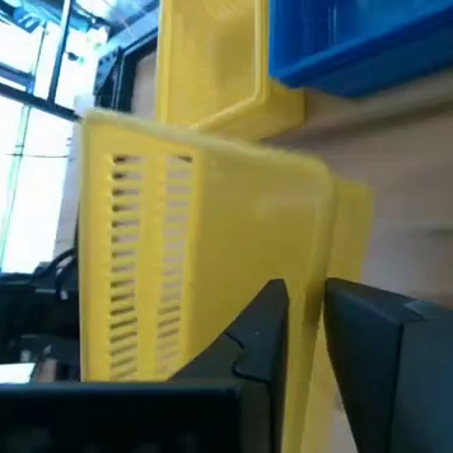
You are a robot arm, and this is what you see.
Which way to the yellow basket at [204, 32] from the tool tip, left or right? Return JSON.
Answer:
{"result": "left"}
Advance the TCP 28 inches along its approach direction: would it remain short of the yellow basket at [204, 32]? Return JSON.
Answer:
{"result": false}
